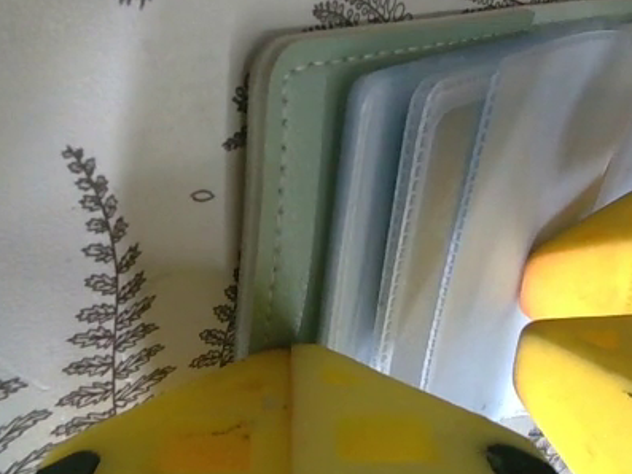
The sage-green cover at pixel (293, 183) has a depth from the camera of 3 in.
